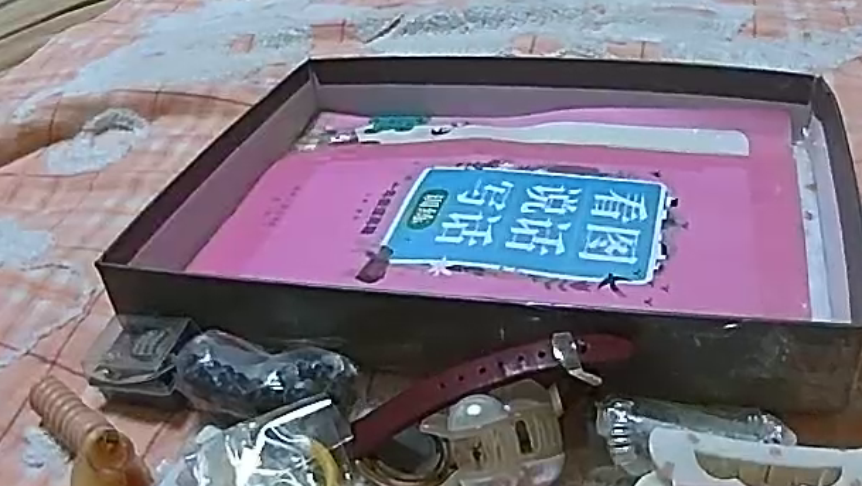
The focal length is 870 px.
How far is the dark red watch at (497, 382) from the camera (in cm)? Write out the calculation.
True span ≈ 9.9 cm
Endpoints: (352, 430), (628, 339)
Apparent span = √((628 − 352)² + (430 − 339)²) = 291 px
Depth = focal length × true span / apparent span = 870 × 9.9 / 291 = 29.6 cm
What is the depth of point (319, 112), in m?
0.517
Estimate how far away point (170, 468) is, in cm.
30.8
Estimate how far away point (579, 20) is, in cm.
61.8
